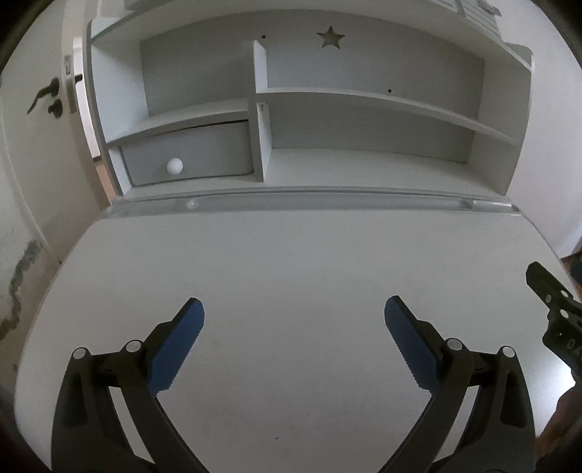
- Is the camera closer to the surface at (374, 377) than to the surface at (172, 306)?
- yes
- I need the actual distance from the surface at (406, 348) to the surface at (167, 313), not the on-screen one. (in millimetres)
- 278 millimeters
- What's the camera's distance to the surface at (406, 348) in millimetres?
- 77 millimeters
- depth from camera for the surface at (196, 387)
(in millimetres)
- 184 millimeters
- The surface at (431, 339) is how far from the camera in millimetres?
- 64 millimeters
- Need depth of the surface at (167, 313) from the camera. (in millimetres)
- 253 millimeters
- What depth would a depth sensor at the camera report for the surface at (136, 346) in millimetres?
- 59 millimeters
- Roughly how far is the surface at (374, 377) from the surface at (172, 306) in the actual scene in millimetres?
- 261 millimeters
